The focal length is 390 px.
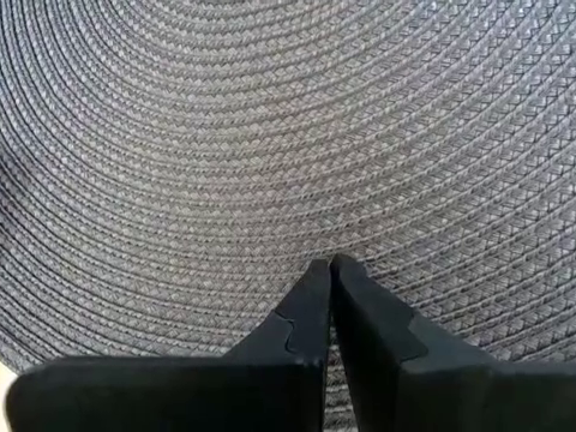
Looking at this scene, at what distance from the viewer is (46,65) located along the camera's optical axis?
130 mm

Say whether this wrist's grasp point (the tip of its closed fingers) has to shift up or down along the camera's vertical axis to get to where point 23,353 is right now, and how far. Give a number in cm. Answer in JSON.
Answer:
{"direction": "down", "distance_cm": 2.2}

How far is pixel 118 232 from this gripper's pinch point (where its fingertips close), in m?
0.06

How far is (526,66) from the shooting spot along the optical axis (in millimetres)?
96

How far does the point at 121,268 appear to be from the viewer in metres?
0.11

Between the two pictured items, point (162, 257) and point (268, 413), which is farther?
point (162, 257)

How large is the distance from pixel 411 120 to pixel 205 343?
0.261 ft

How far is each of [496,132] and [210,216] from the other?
76 millimetres

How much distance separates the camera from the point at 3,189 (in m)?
0.13

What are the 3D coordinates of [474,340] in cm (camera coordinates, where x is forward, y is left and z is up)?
(9.0, -4.4, -2.9)

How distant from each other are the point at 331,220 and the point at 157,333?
0.06 meters

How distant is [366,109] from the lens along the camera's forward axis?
4.04 inches

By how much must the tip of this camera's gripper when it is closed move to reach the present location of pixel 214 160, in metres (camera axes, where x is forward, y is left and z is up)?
(0.000, 0.031, 0.036)

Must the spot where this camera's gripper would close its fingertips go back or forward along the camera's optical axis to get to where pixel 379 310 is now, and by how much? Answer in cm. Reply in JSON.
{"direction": "back", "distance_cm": 3.3}

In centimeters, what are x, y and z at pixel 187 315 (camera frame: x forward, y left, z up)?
(10.4, 2.7, -2.7)

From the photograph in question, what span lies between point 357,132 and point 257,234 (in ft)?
0.12

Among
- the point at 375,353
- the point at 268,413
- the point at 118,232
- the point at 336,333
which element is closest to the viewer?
the point at 268,413

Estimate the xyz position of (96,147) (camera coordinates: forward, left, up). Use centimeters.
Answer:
(12.2, 6.0, 2.2)

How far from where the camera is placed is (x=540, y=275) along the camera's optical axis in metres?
0.09

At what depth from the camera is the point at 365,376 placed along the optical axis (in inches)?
2.68

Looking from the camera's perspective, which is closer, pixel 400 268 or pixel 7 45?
pixel 400 268

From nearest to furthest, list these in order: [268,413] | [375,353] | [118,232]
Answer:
[268,413] → [375,353] → [118,232]

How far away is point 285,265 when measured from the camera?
10.1cm

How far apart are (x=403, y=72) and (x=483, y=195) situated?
0.04 meters

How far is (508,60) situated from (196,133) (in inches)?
3.35

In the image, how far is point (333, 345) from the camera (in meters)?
0.09
